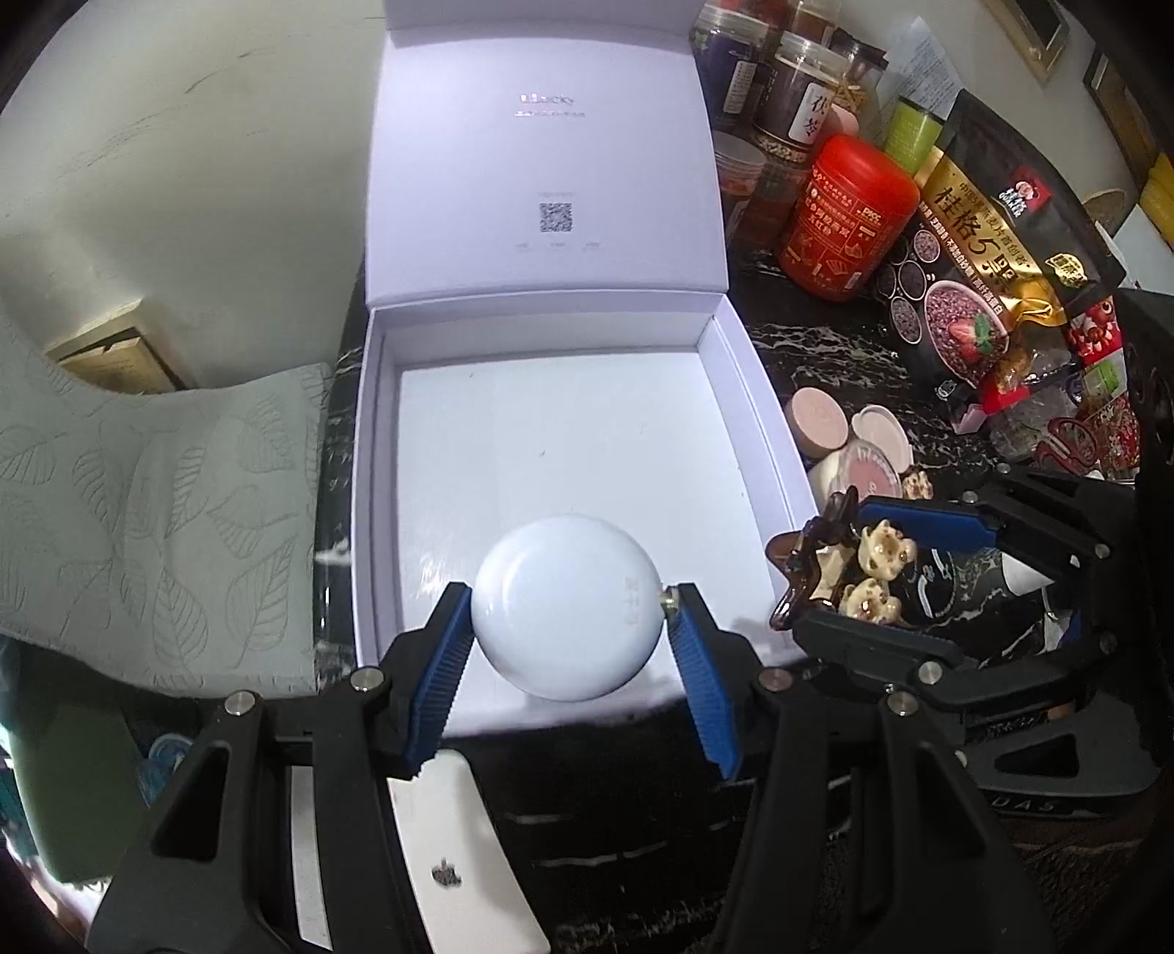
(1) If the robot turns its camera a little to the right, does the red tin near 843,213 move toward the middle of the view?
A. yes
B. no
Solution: A
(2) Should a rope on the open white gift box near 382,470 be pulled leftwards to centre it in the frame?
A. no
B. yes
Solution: A
